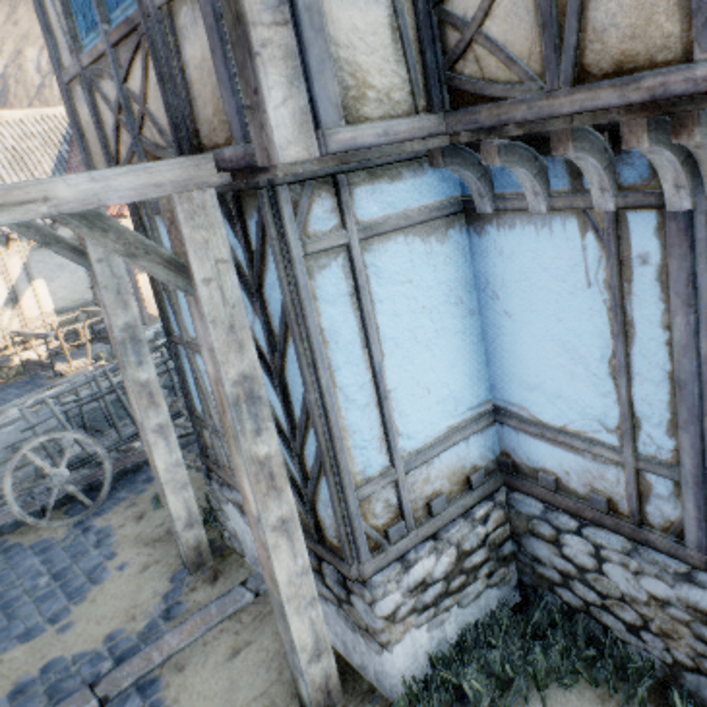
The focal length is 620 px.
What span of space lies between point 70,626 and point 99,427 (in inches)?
317

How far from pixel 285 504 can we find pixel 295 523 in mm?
176

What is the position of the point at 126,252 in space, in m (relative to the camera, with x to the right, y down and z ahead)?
(-1.23, -0.58, 3.63)

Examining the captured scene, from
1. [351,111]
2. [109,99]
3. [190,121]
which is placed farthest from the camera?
[109,99]

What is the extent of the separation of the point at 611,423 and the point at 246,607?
3997 mm

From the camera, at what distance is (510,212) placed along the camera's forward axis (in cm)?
429

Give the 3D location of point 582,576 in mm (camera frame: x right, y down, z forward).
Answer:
(1773, 1697, 4696)

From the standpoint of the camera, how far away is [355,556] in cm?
467

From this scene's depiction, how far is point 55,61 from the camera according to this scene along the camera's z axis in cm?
590

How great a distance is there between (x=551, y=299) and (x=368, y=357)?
136 cm

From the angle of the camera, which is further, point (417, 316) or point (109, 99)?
point (109, 99)

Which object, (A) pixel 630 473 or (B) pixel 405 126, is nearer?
(B) pixel 405 126

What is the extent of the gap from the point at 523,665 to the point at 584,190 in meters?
3.37

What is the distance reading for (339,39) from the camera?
324cm

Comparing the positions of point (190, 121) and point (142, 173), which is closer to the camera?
point (142, 173)

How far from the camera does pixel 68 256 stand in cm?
590

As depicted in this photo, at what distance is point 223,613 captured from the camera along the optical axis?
6.25 meters

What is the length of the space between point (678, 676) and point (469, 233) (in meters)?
3.50

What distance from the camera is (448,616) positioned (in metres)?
5.00

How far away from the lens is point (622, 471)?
426 cm

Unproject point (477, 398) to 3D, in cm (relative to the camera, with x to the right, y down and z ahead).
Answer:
(105, 36, 510)

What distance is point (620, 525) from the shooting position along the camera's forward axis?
14.4 ft

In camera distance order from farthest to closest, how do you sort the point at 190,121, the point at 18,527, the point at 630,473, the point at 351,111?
the point at 18,527
the point at 630,473
the point at 190,121
the point at 351,111
